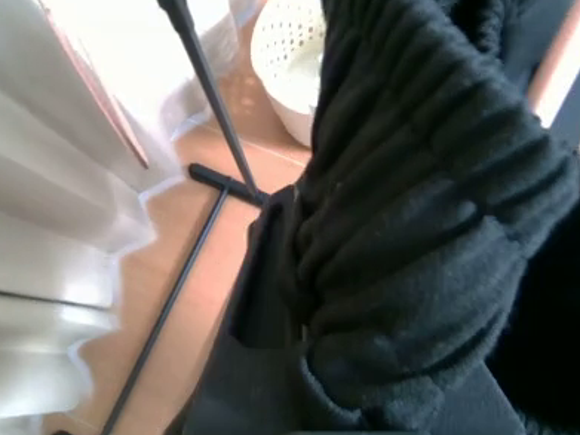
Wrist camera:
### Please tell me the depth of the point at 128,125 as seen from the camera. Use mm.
Looks like 1110mm.

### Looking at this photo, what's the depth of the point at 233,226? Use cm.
Somewhere near 136.9cm.

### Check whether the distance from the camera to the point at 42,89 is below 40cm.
No

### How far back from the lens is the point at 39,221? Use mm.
It's roughly 1001mm from the lens.

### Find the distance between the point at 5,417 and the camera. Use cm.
Depth: 99.8cm.

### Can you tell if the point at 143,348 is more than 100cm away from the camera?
Yes

